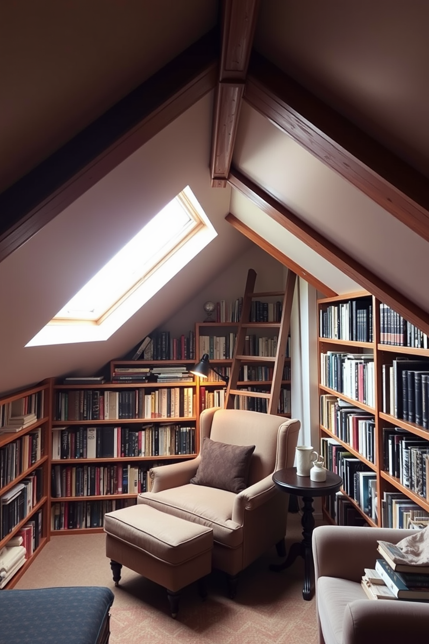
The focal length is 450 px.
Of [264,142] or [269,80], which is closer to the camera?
[269,80]

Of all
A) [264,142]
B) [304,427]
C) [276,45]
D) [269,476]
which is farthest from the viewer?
[304,427]

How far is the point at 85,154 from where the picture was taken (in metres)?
1.31

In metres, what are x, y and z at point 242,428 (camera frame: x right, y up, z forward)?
(0.21, -0.80, 3.42)

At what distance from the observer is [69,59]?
1.04 meters

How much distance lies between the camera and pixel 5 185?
1296 mm

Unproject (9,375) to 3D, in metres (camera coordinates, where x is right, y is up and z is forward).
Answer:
(-1.21, -0.32, 2.68)

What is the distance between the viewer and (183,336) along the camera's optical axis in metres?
4.11

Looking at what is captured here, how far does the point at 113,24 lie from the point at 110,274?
94.1 inches

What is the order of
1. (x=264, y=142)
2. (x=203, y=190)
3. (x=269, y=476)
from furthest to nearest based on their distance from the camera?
(x=269, y=476) → (x=203, y=190) → (x=264, y=142)

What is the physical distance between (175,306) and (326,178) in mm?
2510

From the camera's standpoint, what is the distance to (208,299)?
4.41 metres

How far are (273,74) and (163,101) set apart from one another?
36cm

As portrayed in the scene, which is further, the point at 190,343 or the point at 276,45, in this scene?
the point at 190,343

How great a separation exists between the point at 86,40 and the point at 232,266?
344 centimetres

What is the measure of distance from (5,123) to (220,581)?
2.87 meters

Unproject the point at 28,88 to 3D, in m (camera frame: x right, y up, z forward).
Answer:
(-0.42, 0.53, 1.03)

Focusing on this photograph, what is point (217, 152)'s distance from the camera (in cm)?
204

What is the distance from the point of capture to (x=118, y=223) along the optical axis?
81.4 inches

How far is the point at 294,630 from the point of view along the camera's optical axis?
2.40 meters

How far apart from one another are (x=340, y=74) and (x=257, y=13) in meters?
0.26

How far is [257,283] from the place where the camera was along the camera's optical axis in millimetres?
4441

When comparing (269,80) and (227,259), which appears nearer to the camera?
(269,80)
